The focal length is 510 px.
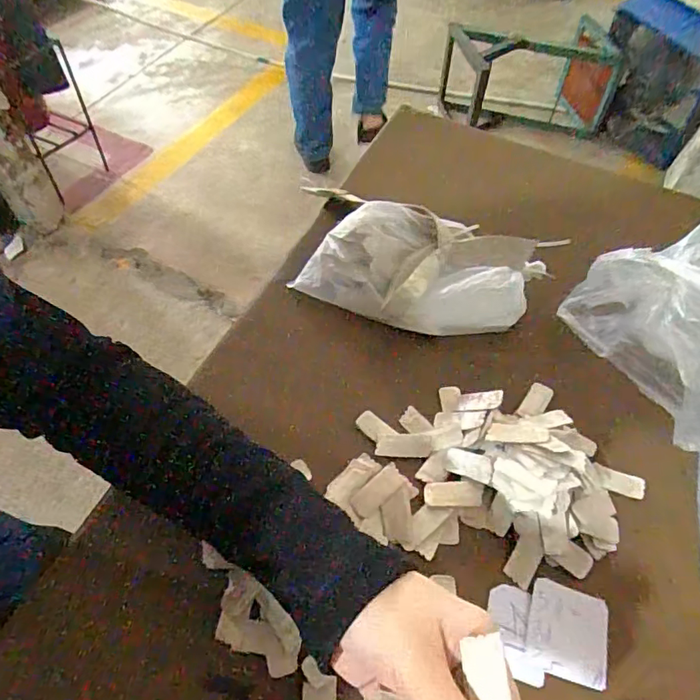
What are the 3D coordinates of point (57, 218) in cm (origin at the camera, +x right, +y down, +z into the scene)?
(-77.8, -35.1, 136.6)

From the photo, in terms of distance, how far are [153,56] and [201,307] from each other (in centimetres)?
113.1

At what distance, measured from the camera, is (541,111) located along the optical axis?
179.6 cm

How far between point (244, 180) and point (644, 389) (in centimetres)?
156.1

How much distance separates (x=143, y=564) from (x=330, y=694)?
5.72 inches

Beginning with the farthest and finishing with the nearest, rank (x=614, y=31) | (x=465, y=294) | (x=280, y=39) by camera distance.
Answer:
(x=280, y=39), (x=614, y=31), (x=465, y=294)

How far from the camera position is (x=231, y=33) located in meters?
1.89

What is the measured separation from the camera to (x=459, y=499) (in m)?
0.36

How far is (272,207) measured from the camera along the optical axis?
5.689ft

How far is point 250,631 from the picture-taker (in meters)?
0.32

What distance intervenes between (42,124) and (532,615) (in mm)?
1684

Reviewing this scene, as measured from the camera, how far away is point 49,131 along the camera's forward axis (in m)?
1.45

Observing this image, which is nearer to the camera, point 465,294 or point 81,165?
point 465,294

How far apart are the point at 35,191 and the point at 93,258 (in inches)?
9.27

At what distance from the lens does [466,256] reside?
45.7 cm

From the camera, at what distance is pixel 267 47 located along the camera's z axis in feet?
6.03

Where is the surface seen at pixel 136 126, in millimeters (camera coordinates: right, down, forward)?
(-757, -793, 1820)

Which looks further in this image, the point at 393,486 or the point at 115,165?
the point at 115,165

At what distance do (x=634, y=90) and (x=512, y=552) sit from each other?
5.246 feet

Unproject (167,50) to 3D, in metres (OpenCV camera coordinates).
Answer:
(-0.665, -1.095, 1.875)

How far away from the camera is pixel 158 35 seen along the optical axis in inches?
73.37

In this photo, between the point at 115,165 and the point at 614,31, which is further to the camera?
the point at 115,165

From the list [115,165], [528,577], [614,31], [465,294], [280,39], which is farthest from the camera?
[280,39]
